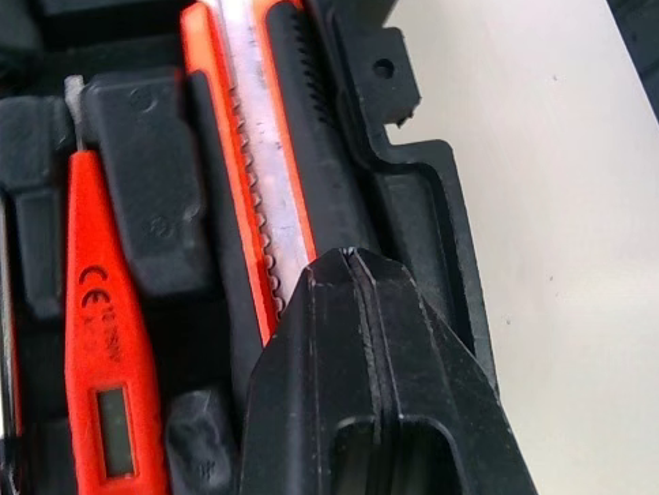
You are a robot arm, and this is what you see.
The surface at (624,281) — depth, in cm? Digits only.
Answer: 13.6
The surface at (513,199) — depth, in cm? Digits only.
Answer: 13.8
The surface at (614,70) — depth, in cm? Digits only.
Answer: 14.9
